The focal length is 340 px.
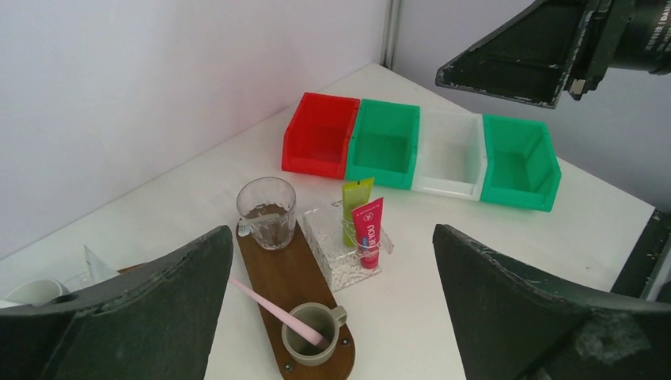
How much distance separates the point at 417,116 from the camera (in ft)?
2.172

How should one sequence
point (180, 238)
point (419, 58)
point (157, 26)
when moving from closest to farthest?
point (157, 26) < point (180, 238) < point (419, 58)

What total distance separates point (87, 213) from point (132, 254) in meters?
0.136

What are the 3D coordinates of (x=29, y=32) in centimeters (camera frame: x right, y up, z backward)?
(-37.9, 19.5, -41.6)

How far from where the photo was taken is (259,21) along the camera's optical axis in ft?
2.057

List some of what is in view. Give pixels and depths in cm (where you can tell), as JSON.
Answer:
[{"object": "clear textured dish", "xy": [328, 246]}, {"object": "oval wooden tray", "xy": [277, 272], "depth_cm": 50.7}]

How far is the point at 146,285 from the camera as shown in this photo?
8.3cm

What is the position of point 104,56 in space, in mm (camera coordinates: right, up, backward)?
(-335, 193, -483)

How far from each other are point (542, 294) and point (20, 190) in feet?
2.221

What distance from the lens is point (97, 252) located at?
0.555 meters

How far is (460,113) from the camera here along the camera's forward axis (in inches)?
26.49

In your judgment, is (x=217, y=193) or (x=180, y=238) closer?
(x=180, y=238)

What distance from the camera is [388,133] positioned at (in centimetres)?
73.5

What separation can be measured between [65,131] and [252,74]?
0.332m

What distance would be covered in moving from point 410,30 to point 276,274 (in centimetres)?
70.5

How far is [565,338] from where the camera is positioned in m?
0.064

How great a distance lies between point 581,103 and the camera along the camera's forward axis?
67.5 centimetres

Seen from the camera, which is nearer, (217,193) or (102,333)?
(102,333)
